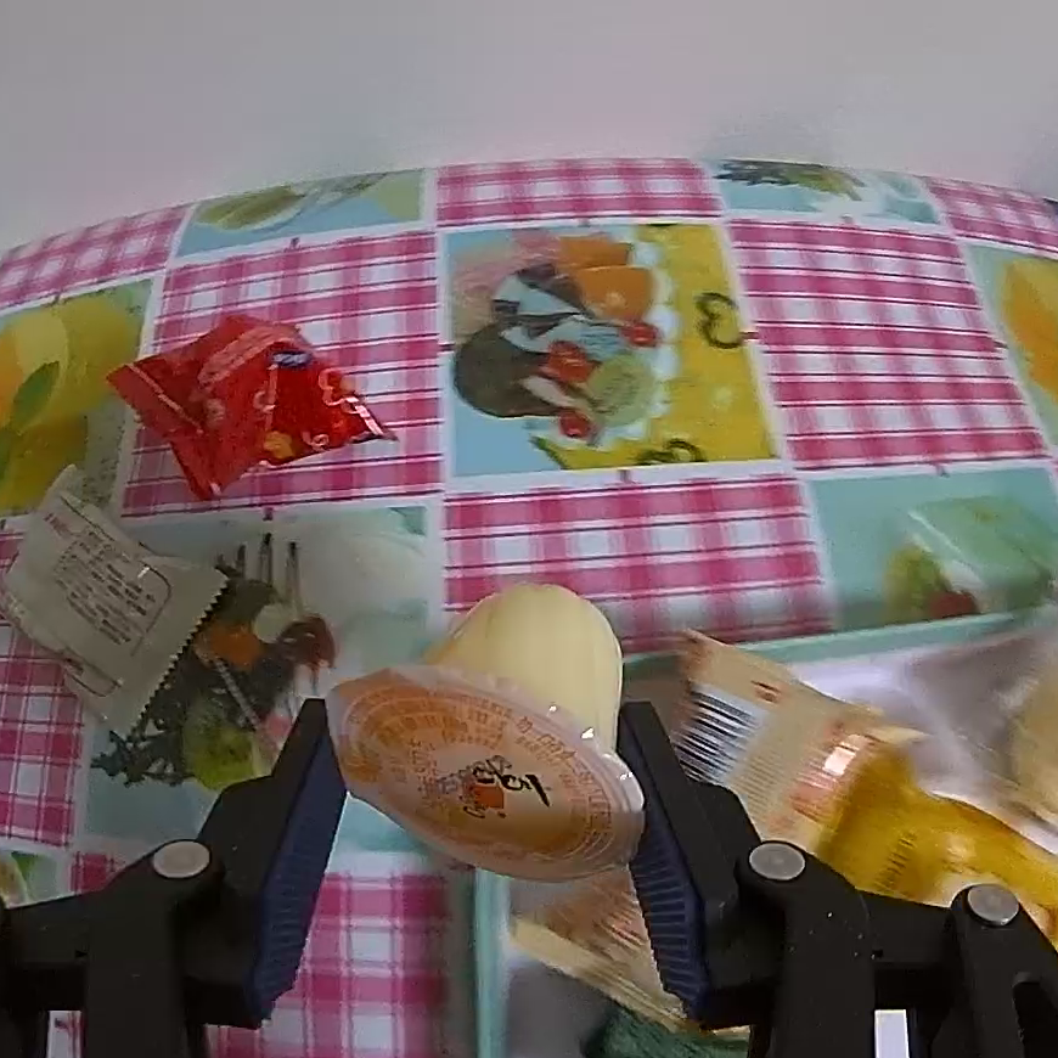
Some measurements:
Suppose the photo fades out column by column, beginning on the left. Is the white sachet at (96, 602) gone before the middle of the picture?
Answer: Yes.
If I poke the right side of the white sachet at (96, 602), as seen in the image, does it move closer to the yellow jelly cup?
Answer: No.
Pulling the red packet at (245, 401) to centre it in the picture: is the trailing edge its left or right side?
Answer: Left.
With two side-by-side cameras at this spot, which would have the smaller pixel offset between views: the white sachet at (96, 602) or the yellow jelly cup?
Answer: The white sachet.
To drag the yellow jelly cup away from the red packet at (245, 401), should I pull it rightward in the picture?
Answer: Yes.
